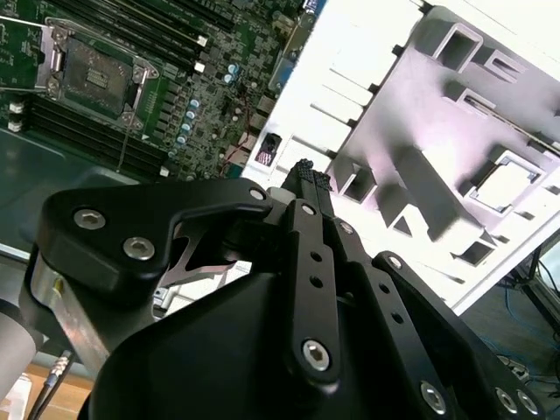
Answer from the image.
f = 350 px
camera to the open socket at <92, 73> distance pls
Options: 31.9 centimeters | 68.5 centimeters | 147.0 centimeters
31.9 centimeters
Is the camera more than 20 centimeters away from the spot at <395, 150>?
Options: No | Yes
Yes
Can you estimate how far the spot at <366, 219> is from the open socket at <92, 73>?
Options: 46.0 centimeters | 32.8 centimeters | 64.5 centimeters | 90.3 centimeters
32.8 centimeters
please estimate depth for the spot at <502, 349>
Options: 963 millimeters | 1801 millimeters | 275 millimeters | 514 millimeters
1801 millimeters
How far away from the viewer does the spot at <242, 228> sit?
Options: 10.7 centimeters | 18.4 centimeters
10.7 centimeters
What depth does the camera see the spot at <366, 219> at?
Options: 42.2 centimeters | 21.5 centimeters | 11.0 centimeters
42.2 centimeters
